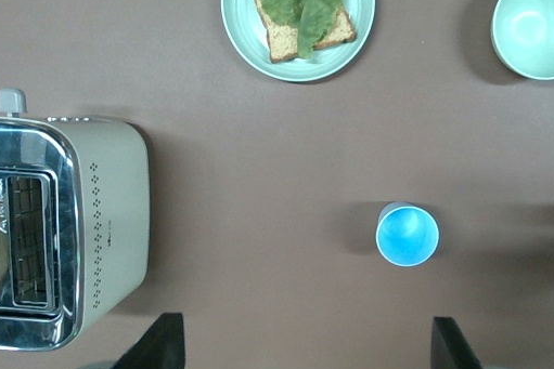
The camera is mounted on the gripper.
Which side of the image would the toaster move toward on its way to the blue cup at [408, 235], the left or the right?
right
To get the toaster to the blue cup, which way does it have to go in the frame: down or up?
down
